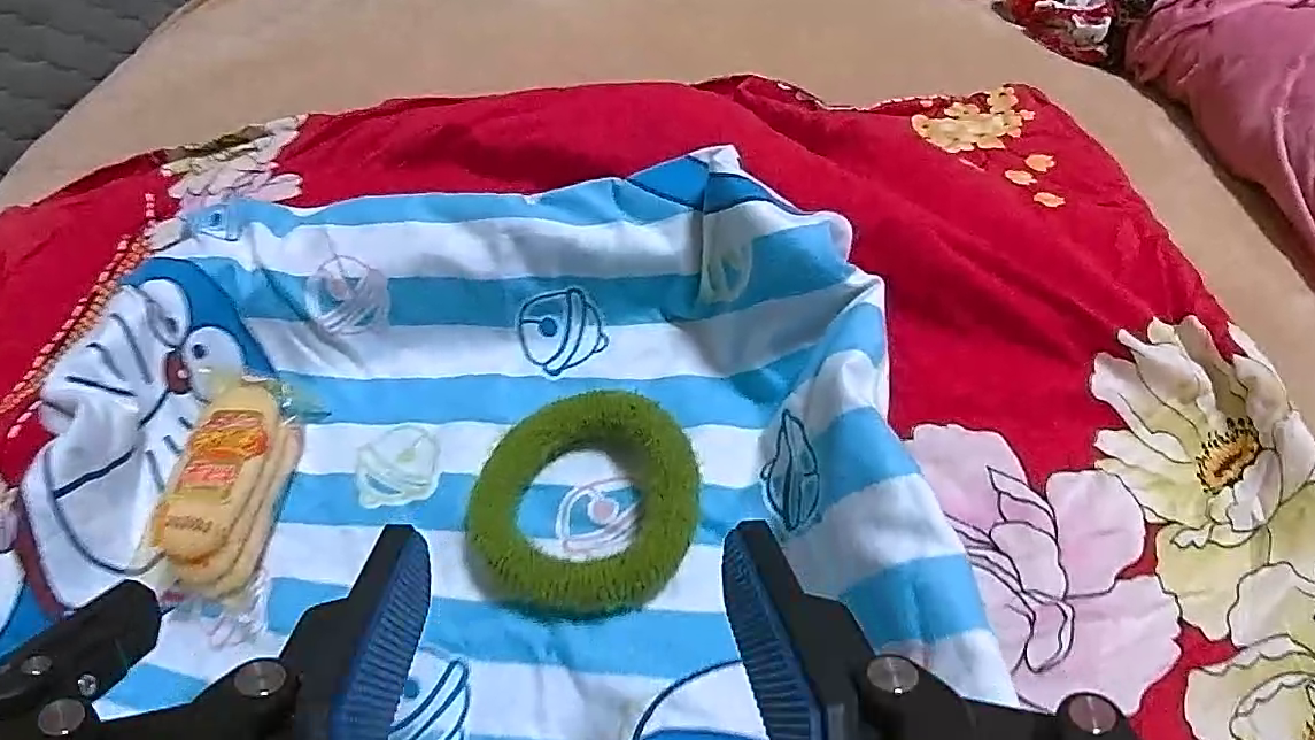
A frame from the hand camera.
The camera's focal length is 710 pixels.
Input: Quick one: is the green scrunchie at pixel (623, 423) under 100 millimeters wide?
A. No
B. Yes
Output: B
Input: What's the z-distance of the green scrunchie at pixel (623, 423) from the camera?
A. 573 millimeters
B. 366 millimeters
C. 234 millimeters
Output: C
